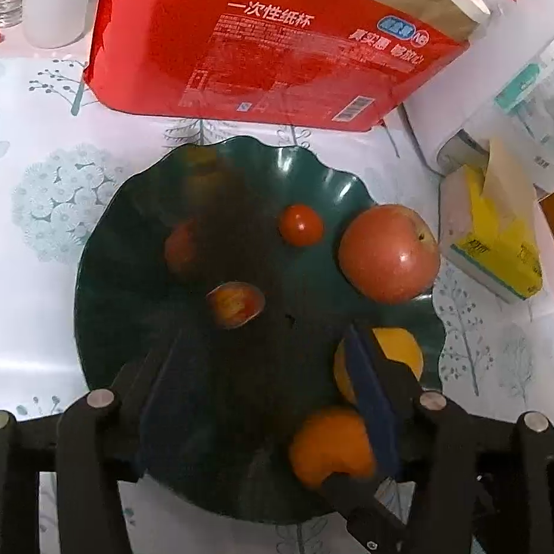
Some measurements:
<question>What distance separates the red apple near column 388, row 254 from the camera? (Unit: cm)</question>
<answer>Approximately 21.8 centimetres.</answer>
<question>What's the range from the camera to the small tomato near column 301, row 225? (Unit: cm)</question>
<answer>23.6 centimetres, roughly.</answer>
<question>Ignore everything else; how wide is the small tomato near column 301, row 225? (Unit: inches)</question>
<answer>Approximately 1.2 inches.</answer>
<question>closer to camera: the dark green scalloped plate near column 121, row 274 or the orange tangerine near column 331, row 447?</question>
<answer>The closer one is the orange tangerine.</answer>
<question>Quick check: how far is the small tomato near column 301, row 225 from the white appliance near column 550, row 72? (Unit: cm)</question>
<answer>The distance is about 38.8 centimetres.</answer>
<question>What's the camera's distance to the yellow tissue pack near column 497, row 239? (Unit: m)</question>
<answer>Looks like 0.290 metres.</answer>
